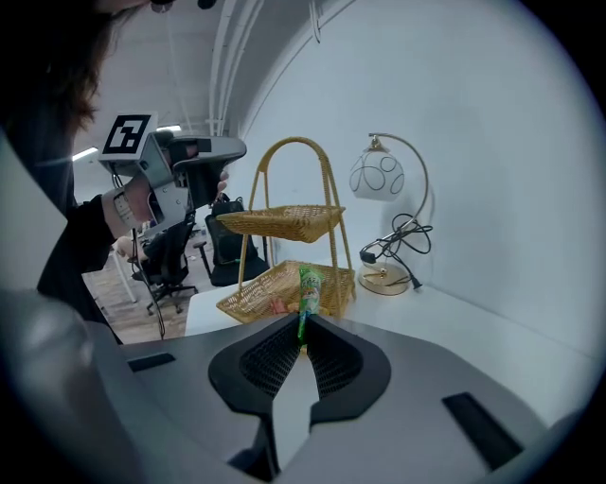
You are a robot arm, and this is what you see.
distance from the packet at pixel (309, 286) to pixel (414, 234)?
Approximately 41.8 centimeters
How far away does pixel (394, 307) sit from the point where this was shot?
Approximately 28.9 centimeters
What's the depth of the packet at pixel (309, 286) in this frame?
Approximately 11.9 centimeters
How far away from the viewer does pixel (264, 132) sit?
Approximately 123.4 centimeters
